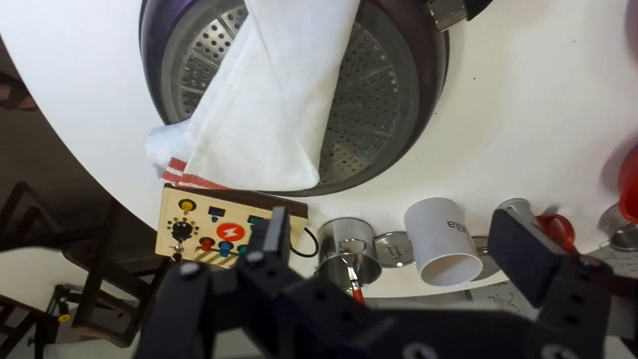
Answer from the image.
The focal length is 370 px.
**What distance is there between the cloth at x=274, y=109 and the spot at pixel x=548, y=176? In cm, please. Digits only.**
40.3

**From the camera, how far is the spot at pixel x=286, y=194? In cm, please. Digits only.**
48.9

**Looking at this photo, what's the depth of the cloth at x=274, y=109? In cm, please. Digits only.**
31.5

**Along the viewing direction, how far away is the spot at pixel x=123, y=302? In cm, please. Digits only.**
125.9

